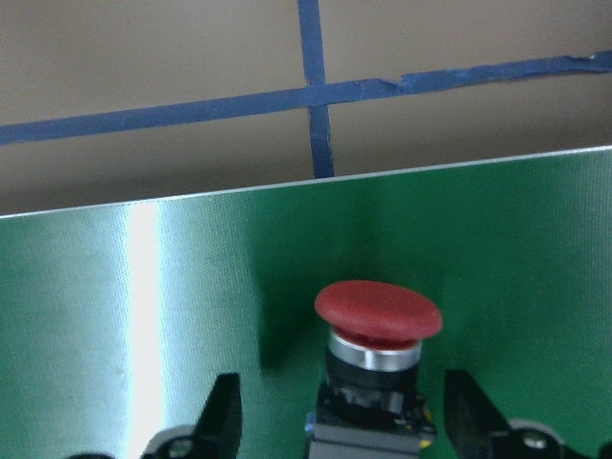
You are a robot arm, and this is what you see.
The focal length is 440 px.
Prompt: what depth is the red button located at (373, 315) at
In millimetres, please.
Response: I'd say 137 mm.

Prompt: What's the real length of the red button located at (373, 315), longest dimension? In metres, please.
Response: 0.040 m, roughly.

